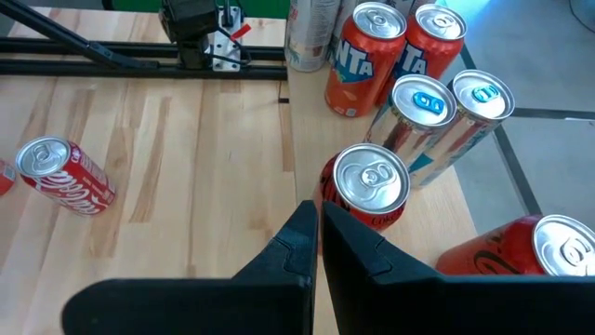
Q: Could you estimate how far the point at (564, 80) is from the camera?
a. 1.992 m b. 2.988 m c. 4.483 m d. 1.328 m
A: a
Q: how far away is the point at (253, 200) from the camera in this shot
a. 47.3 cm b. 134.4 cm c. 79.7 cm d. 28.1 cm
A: a
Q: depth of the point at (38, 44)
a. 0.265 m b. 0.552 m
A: b
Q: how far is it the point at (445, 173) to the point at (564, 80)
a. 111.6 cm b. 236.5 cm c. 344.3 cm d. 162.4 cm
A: b
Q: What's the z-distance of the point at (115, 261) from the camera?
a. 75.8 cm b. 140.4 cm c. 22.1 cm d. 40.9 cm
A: d
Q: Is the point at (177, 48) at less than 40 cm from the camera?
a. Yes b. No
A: b
